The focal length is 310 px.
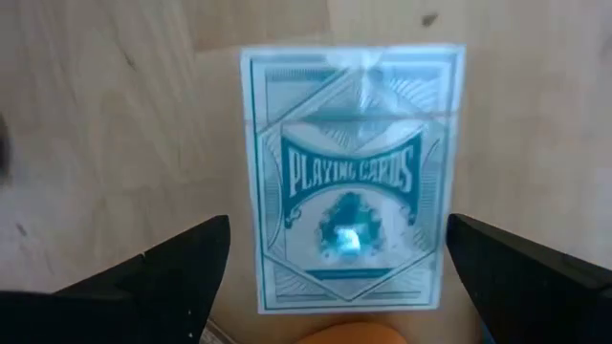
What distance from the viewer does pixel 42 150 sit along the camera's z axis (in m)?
0.114

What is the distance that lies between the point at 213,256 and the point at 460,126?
98 mm

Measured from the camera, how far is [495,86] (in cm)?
11.1

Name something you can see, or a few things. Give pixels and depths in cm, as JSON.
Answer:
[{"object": "teal-printed playing-card box", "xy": [351, 179], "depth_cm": 10.0}]

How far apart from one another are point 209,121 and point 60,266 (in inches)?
3.46

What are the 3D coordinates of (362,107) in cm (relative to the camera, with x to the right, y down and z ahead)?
(1.7, -2.0, 9.5)

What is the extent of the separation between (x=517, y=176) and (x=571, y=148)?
0.022 meters

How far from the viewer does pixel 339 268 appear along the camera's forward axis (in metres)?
0.109

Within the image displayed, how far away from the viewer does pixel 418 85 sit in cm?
9.5

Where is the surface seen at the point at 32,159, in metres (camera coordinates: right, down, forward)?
(-0.103, -0.005, 0.115)

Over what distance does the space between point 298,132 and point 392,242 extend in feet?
0.163

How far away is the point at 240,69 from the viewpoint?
0.109 metres

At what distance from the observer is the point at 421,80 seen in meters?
0.095

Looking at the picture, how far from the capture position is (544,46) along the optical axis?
0.108m

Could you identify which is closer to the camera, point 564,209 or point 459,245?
point 459,245

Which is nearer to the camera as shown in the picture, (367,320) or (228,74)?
(228,74)

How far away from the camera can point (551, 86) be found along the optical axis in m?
0.112
